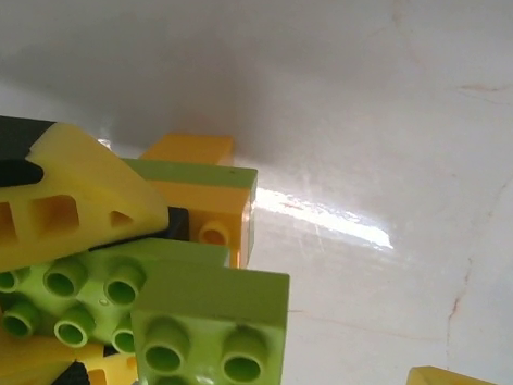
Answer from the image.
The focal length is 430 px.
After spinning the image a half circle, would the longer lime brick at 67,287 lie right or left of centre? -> right
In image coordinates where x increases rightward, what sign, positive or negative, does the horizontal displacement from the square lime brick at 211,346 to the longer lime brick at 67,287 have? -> negative
